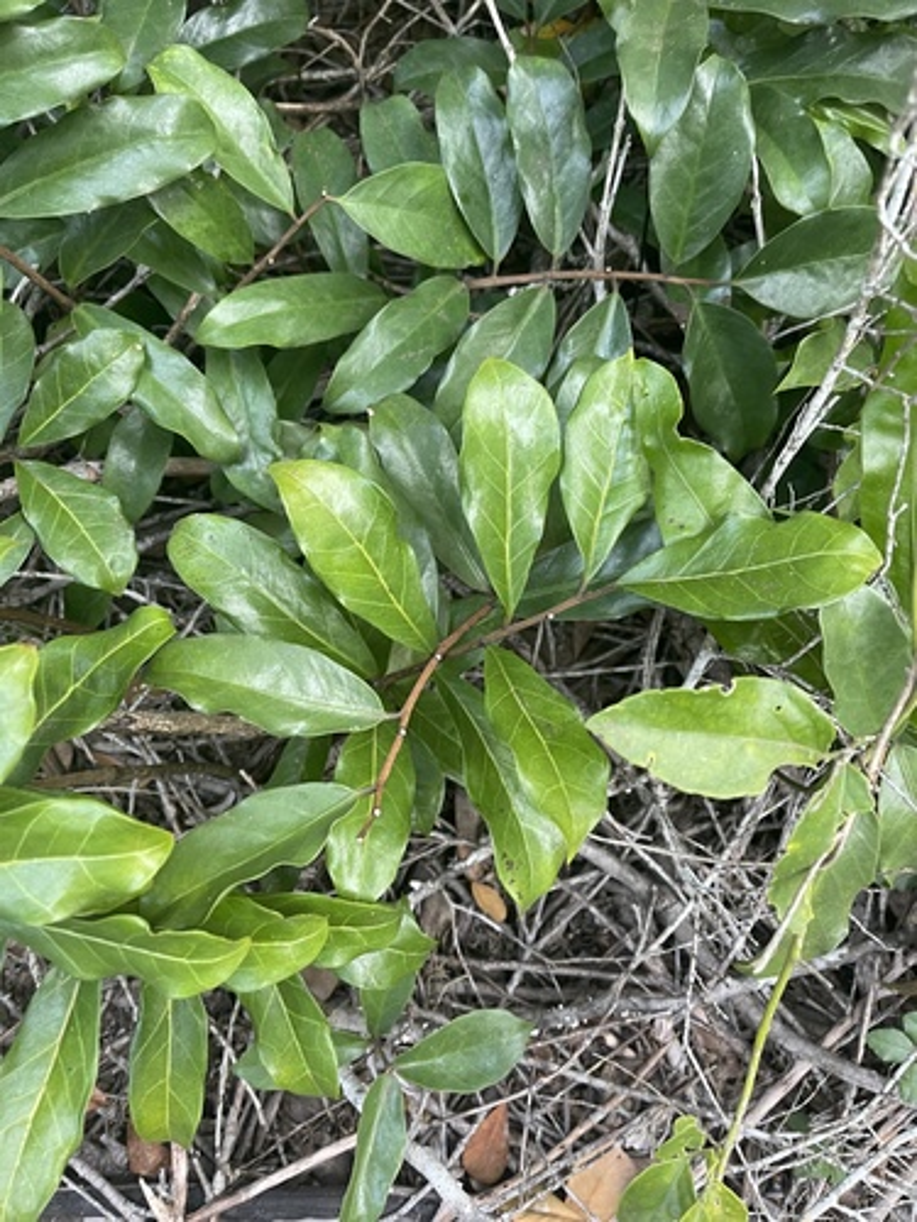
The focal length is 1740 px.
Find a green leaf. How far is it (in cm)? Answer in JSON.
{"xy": [756, 568], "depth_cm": 55.2}
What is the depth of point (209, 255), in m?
0.651
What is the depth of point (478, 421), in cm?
55.2
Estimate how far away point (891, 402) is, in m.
0.575
